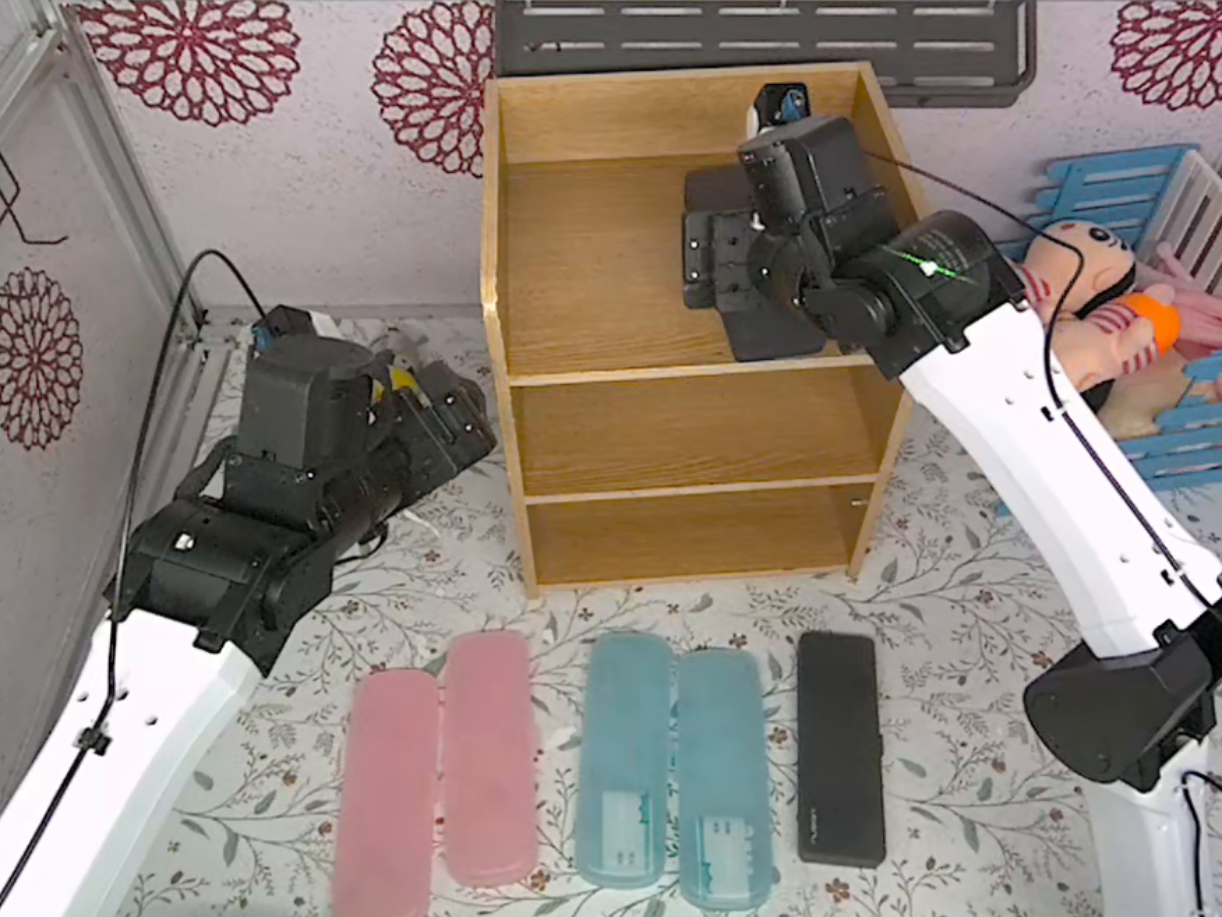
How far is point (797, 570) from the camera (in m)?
1.00
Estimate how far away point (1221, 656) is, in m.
0.56
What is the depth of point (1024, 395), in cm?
52.2
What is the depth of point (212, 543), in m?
0.49
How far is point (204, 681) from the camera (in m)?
0.46
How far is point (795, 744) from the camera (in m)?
0.90
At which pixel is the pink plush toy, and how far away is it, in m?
(1208, 323), 1.047 m
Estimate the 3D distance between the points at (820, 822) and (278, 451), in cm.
55.5
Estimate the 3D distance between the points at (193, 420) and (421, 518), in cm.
31.8
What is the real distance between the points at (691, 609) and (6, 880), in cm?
66.2
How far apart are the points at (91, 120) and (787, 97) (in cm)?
74.3
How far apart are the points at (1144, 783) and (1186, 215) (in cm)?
77.2
